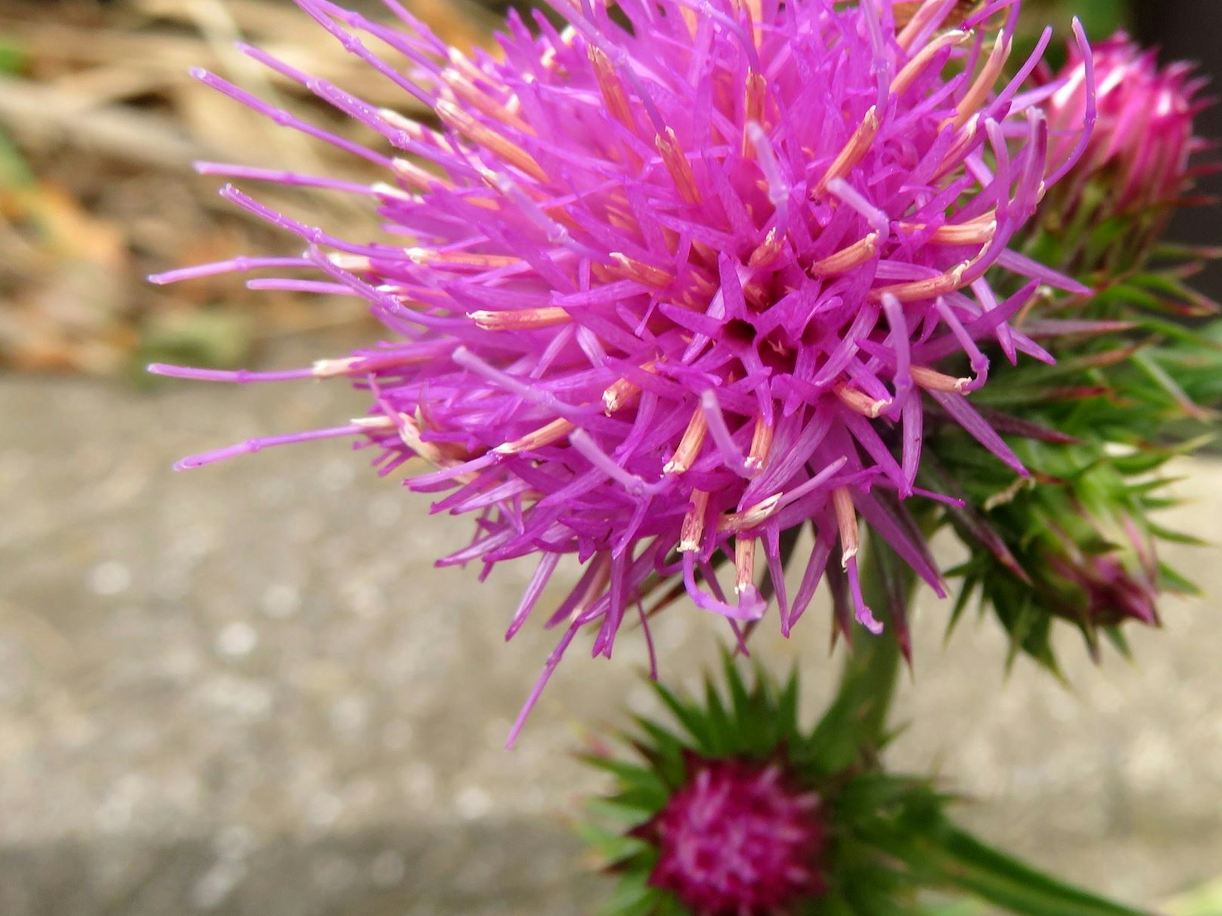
Estimate the camera's range to the purple floret at pixel 680,250. [centimeters]

Roughly 8.1 cm.

